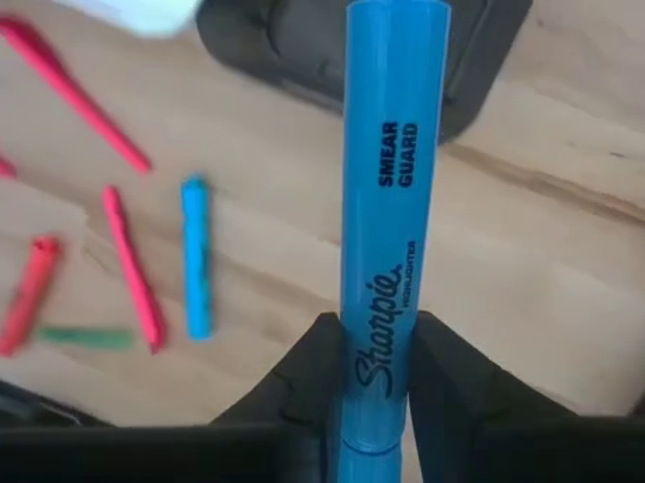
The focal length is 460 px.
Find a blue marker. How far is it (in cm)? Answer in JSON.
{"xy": [395, 27], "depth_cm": 7.4}
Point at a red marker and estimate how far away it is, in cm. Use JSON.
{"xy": [27, 41], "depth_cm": 30.0}
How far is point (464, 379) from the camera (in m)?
0.071
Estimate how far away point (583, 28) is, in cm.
25.9
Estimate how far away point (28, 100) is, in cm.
32.2
